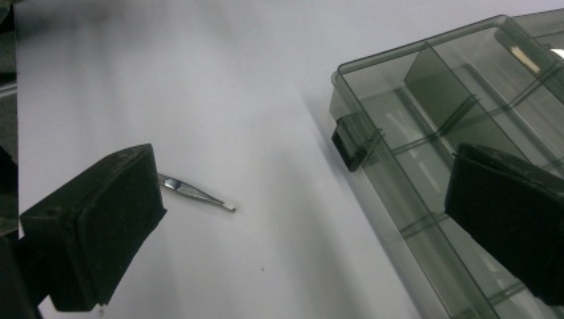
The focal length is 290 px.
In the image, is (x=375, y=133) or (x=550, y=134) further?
(x=550, y=134)

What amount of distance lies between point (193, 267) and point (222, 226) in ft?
0.09

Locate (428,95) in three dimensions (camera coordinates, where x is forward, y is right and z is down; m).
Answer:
(0.195, 0.101, -0.044)

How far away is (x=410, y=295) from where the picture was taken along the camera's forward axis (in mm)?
154

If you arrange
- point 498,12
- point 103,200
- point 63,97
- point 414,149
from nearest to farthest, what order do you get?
point 103,200, point 414,149, point 63,97, point 498,12

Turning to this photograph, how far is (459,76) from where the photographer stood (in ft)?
0.72

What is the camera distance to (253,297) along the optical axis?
153 millimetres

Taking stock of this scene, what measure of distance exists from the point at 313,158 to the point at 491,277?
0.390ft

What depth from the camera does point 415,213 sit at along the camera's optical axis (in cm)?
14.4

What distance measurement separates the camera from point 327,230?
168 millimetres

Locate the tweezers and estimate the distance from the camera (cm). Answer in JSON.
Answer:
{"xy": [196, 192], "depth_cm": 17.7}

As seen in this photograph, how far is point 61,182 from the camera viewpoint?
18.1 centimetres

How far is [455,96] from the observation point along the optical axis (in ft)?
0.57

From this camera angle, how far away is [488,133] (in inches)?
6.35

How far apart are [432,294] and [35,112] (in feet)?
0.93

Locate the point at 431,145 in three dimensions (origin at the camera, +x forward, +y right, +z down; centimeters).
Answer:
(19.3, 10.1, -1.0)

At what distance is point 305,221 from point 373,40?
0.16 m

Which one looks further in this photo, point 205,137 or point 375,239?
point 205,137
